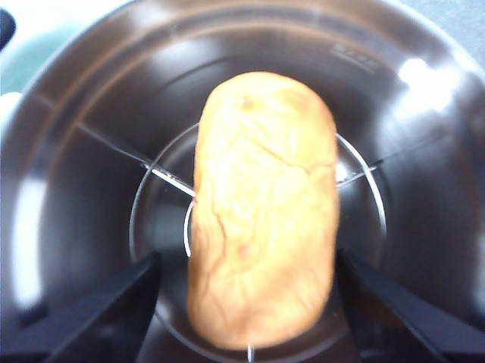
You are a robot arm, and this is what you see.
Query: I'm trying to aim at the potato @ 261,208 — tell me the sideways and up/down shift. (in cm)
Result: 0.3 cm to the right; 2.9 cm up.
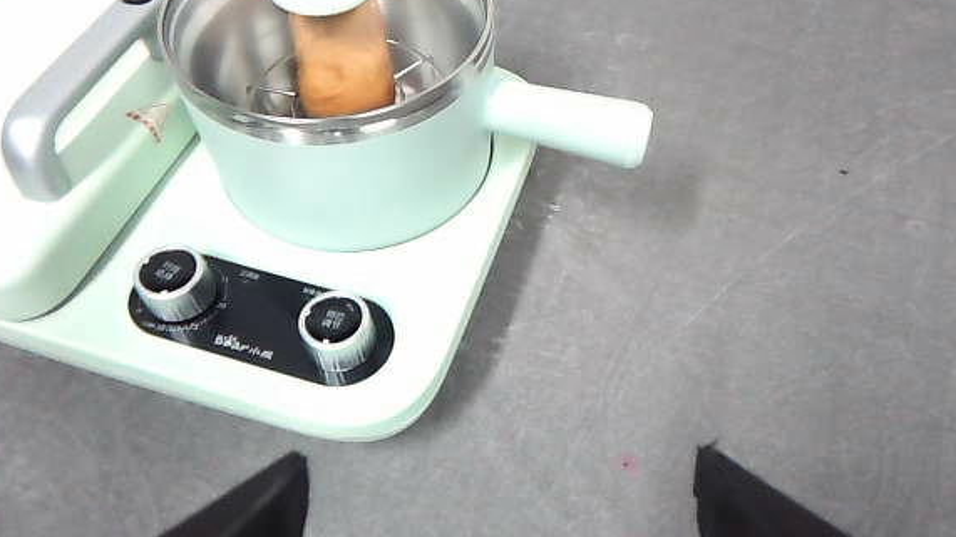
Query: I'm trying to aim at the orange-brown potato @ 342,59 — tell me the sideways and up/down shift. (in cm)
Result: 7.6 cm to the left; 4.6 cm up.
